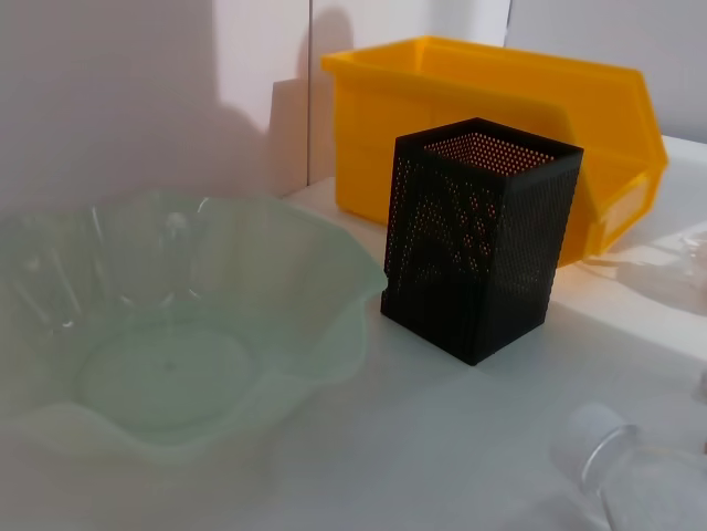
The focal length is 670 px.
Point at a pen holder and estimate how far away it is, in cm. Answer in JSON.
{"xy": [482, 232], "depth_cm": 33.2}
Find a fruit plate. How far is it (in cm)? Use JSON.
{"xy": [165, 332], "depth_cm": 38.1}
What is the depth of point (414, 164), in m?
0.347
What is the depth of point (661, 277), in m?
0.469
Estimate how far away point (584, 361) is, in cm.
37.5
